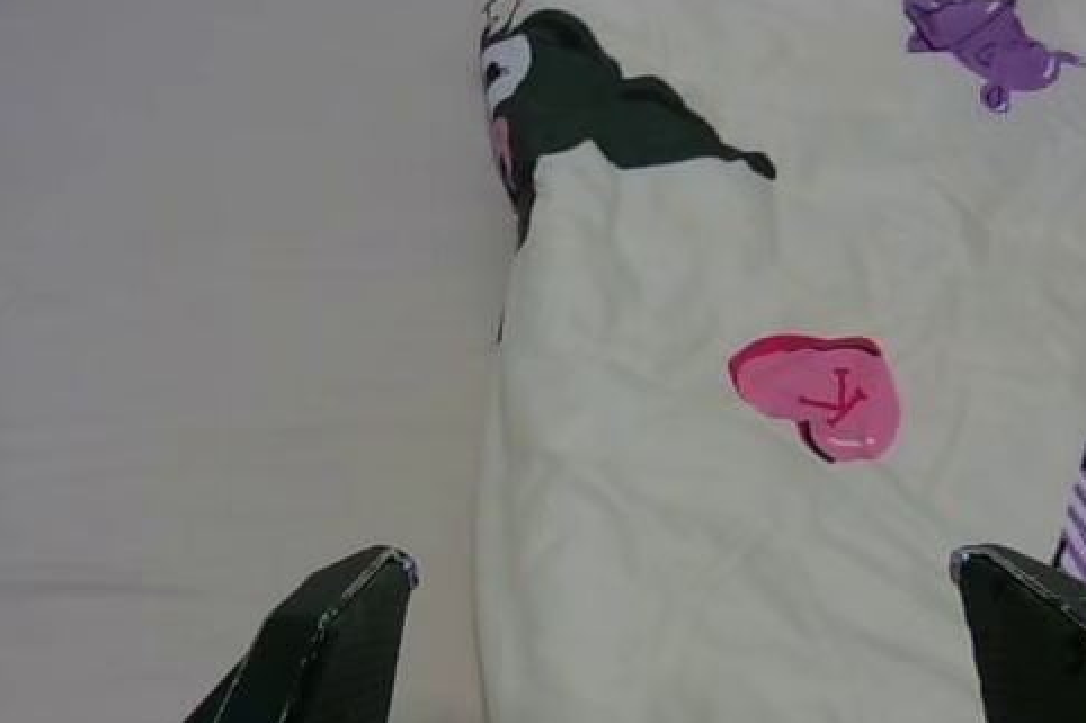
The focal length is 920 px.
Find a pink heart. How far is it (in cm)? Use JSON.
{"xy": [819, 393], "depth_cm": 37.0}
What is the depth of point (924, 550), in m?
0.329
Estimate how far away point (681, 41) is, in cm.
50.3
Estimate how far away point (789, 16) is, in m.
0.526
